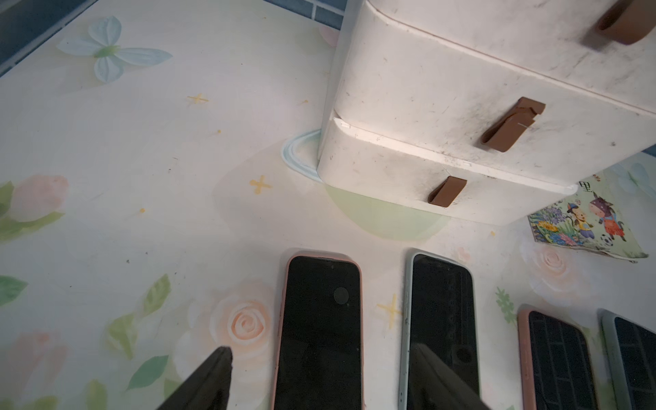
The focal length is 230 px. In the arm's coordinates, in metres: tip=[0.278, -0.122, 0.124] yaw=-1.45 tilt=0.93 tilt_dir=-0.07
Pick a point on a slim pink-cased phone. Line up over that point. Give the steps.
Slim pink-cased phone: at (311, 254)
Spot straight below the gripper: (289, 343)
Offset right in the image ≈ 0.018 m
Offset up in the image ≈ 0.074 m
Image right, in the arm's axes = (cos(yaw), sin(yaw)) = (cos(-1.45), sin(-1.45)) = (0.121, -0.993)
Image up, in the arm's axes = (-sin(yaw), cos(yaw)) = (0.993, 0.121)
Move = offset right × image right + offset up × image up = 0.018 × (0.121, -0.993) + 0.074 × (0.993, 0.121) = (0.076, -0.009) m
New position = tip + move = (0.278, -0.122) + (0.076, -0.009) = (0.354, -0.131) m
Length of the move = √(0.076² + (-0.009)²) = 0.077 m
Already lined up (within 0.02 m)? 0.077 ≥ 0.02, so no
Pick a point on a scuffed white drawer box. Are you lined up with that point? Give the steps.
Scuffed white drawer box: at (372, 165)
Spot straight below the gripper: (289, 343)
Offset right in the image ≈ 0.071 m
Offset up in the image ≈ 0.150 m
Image right, in the arm's axes = (cos(yaw), sin(yaw)) = (cos(-1.45), sin(-1.45)) = (0.121, -0.993)
Image up, in the arm's axes = (-sin(yaw), cos(yaw)) = (0.993, 0.121)
Move = offset right × image right + offset up × image up = 0.071 × (0.121, -0.993) + 0.150 × (0.993, 0.121) = (0.158, -0.052) m
New position = tip + move = (0.278, -0.122) + (0.158, -0.052) = (0.436, -0.174) m
Length of the move = √(0.158² + (-0.052)²) = 0.166 m
Lined up (within 0.02 m)? 0.166 ≥ 0.02, so no
